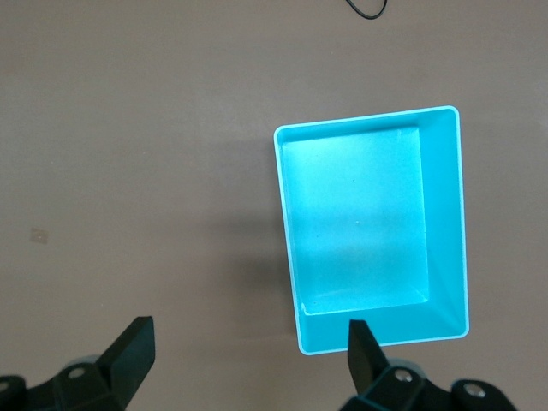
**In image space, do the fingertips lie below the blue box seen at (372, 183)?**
Yes

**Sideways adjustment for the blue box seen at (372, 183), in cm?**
Right by 17.0 cm

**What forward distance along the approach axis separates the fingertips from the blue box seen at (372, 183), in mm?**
382 mm

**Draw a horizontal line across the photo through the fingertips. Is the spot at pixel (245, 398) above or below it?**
Below

